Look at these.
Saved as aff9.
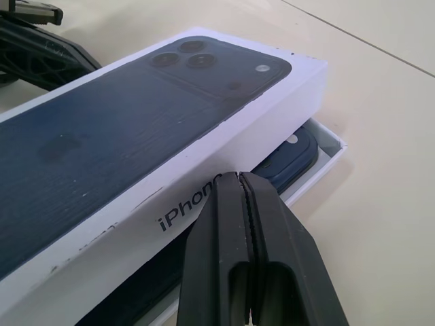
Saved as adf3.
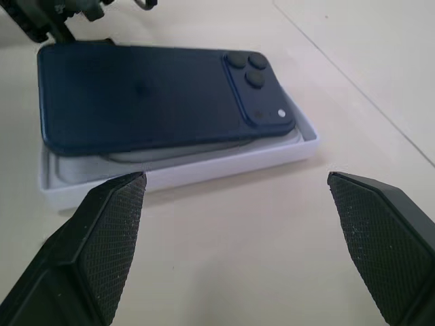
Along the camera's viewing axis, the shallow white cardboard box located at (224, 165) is eighteen centimetres out.
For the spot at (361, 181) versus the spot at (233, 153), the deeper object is the spot at (233, 153).
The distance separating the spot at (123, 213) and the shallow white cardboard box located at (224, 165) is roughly ten centimetres.
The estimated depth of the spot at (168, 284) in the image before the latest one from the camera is ten centimetres.
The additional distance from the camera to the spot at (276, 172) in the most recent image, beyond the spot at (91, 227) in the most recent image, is thirteen centimetres.
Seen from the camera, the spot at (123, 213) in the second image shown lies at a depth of eight centimetres.
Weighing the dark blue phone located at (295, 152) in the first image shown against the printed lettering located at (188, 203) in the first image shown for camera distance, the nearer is the printed lettering.
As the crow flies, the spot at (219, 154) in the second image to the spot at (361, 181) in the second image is eleven centimetres.
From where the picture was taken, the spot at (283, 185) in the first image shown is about twelve centimetres away.
